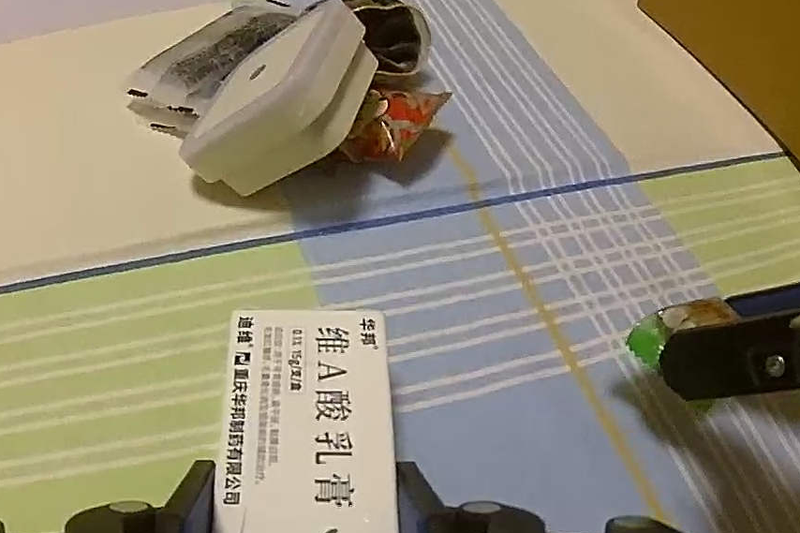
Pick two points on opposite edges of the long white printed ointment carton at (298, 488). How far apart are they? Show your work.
Physical size ~ 3.7 cm
Edge pixels: (215, 488), (394, 488)
Size in pixels = 394 - 215 = 179 px
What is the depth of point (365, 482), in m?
0.141
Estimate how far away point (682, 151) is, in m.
0.281
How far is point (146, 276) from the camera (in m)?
0.229
